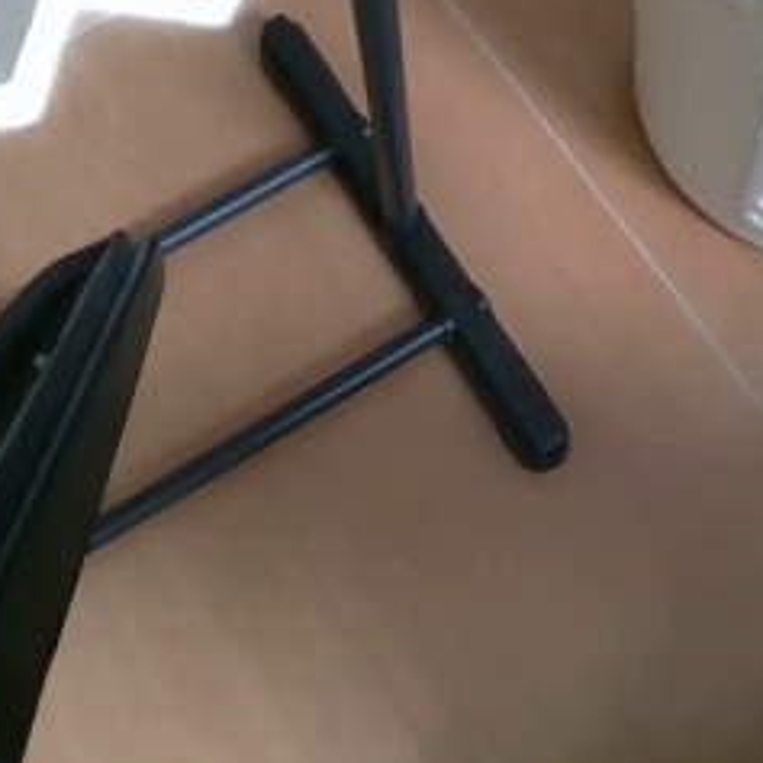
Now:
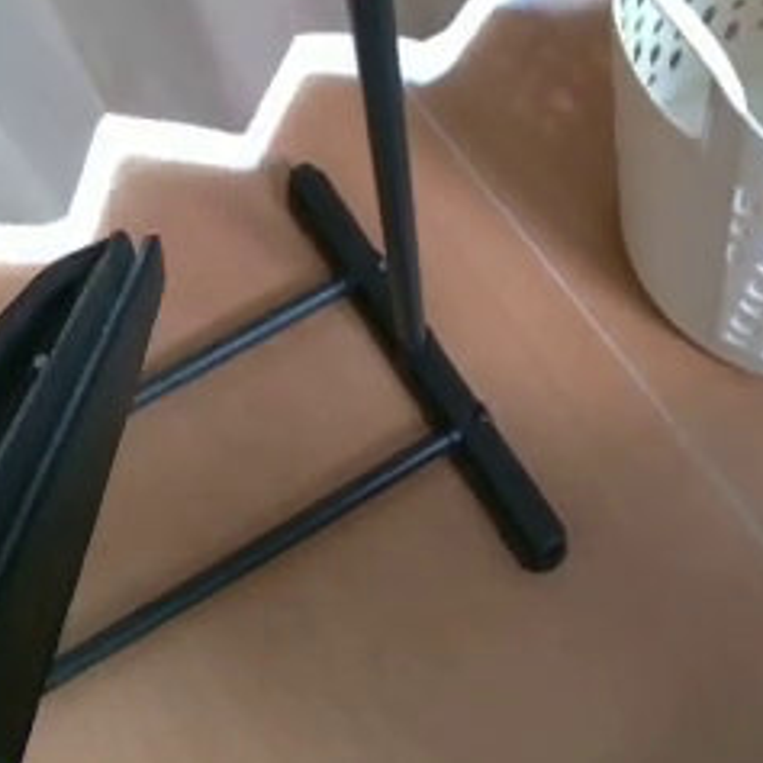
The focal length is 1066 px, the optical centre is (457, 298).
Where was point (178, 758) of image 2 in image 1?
[153, 666]
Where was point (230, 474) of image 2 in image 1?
[202, 364]
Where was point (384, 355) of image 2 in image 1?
[371, 233]
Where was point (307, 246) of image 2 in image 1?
[284, 110]
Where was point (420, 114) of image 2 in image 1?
out of view
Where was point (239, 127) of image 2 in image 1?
out of view
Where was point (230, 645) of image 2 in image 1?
[206, 548]
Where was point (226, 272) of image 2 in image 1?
[196, 139]
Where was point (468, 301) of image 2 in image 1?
[464, 172]
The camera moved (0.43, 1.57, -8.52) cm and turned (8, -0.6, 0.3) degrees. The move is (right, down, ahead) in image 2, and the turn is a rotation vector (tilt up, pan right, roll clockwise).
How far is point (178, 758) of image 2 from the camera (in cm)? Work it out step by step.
Match in image 1: (153, 666)
Lens distortion: small
With the camera's turn undone = (153, 666) rotated by (-8, 0.6, -0.3) degrees = (149, 842)
Shift in y = 842 - 758 = 84 px
Pixels from centre = 842 - 298 = 544 px
Depth = (focal length · move down - pixels from centre · move ahead) / shift = (1066 · 1.57 - 544 · (-8.52)) / 84 = (1673.62 - (-4634.88)) / 84 = 6308.5 / 84 = 75.1 cm
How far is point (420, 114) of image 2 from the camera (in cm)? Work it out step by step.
Match in image 1: out of view, so can't triangulate
Depth by eye ≈ 101.3 cm
